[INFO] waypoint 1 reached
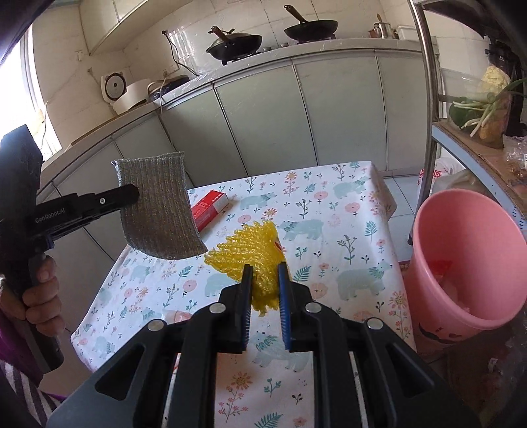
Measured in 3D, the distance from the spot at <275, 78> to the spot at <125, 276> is thirty-seven inches.
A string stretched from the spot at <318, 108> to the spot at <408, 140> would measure twenty-one inches.
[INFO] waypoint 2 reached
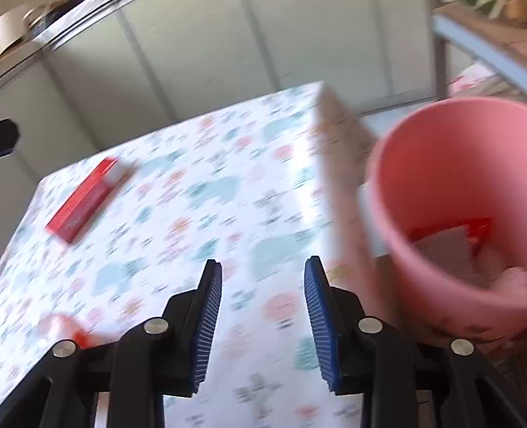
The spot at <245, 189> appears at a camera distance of twelve inches.
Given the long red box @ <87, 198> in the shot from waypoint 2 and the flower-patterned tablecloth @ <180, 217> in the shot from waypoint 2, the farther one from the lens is the long red box.
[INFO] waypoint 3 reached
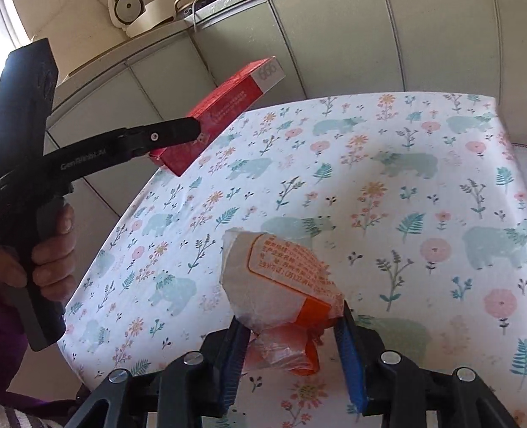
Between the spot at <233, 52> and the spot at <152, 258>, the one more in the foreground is the spot at <152, 258>.
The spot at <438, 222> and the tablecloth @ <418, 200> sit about one inch from each other.
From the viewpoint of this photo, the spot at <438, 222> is six inches away.
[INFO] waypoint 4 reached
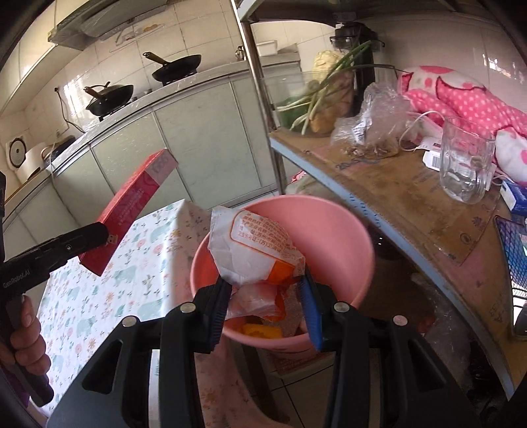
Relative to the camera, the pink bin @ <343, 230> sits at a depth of eleven inches.
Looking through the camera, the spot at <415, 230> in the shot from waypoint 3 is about seven inches away.
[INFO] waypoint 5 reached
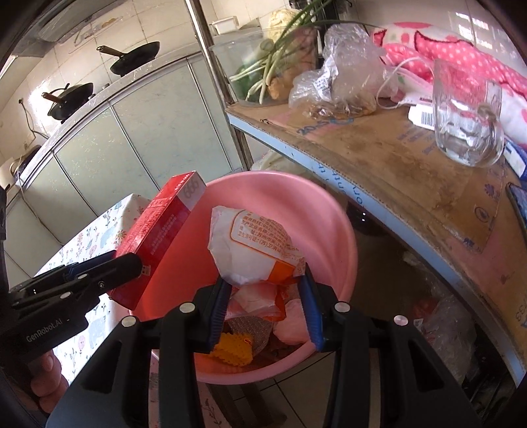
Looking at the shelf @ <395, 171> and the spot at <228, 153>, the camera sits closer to the shelf @ <395, 171>.
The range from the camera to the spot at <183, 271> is ten inches.
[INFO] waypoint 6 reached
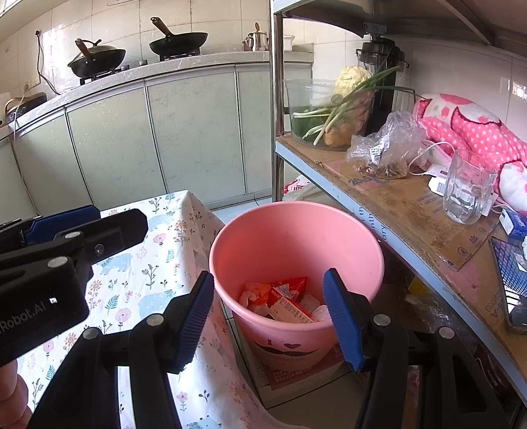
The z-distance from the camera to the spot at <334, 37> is thirty inches.
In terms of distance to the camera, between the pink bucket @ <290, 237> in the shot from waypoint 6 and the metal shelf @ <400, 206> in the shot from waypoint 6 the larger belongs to the pink bucket.
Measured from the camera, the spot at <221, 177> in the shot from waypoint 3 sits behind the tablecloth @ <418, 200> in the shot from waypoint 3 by six inches.
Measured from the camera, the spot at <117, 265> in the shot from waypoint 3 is twelve inches away.
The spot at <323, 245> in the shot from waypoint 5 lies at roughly nine inches from the camera.
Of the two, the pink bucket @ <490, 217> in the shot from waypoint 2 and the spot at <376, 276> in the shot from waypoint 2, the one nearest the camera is the spot at <376, 276> in the shot from waypoint 2.
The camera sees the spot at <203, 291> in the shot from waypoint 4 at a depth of four inches.
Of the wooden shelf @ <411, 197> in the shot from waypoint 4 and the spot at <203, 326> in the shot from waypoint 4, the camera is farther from the wooden shelf @ <411, 197> in the shot from waypoint 4.
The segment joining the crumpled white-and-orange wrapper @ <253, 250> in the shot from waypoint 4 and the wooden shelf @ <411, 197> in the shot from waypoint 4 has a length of nine inches.
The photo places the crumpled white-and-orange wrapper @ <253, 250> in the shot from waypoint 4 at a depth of four inches.
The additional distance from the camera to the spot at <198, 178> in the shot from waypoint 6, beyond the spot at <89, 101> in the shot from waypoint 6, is sixteen inches.
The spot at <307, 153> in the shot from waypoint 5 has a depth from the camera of nine inches.
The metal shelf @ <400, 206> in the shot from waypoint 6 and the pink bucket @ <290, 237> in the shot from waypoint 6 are eight inches apart.
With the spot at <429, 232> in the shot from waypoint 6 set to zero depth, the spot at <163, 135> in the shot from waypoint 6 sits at twenty-seven inches.
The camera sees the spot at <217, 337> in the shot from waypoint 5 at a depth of three inches.
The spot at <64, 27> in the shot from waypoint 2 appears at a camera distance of thirty-one inches.
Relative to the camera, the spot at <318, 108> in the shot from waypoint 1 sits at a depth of thirty-three inches.
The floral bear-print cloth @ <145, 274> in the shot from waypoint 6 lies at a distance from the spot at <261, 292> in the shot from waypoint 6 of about seven inches.
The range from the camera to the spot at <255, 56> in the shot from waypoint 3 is thirty-six inches.
